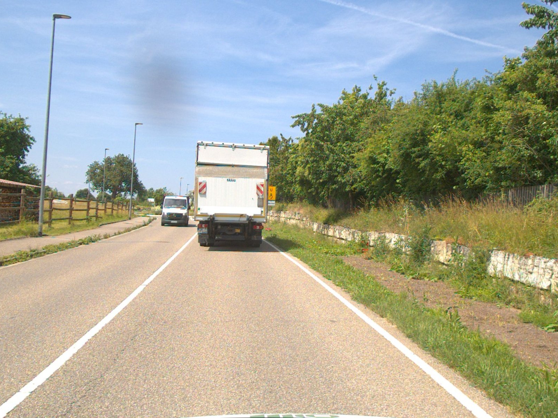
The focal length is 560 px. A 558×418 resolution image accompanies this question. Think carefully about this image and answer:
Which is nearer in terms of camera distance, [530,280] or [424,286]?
[530,280]

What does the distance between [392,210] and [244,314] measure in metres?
14.0

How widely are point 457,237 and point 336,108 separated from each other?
22.5 meters

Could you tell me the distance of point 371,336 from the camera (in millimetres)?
6884

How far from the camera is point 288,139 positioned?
51775mm

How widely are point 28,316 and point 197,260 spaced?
8707 millimetres

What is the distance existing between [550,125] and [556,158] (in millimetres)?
1564

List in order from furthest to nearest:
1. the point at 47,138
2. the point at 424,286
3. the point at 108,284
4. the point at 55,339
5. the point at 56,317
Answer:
the point at 47,138, the point at 424,286, the point at 108,284, the point at 56,317, the point at 55,339

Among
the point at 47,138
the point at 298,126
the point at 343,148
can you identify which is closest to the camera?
the point at 47,138

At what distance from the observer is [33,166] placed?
4565 cm

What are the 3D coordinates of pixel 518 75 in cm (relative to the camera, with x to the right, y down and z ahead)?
(596, -318, 1419)

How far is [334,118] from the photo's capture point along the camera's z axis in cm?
2968

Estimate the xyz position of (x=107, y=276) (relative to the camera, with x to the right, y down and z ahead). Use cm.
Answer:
(-368, 138, 1197)

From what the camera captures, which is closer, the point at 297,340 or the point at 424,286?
the point at 297,340

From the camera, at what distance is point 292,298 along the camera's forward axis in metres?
9.73

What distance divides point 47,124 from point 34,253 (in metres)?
7.25

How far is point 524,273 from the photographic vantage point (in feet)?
33.1

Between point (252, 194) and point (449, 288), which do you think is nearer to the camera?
point (449, 288)

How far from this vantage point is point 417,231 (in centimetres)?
1533

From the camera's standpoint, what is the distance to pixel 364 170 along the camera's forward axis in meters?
24.4

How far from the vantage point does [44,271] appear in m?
12.5

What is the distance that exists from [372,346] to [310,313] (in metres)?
2.05

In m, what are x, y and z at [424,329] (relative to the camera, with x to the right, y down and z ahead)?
(1.75, 1.38, 6.83)
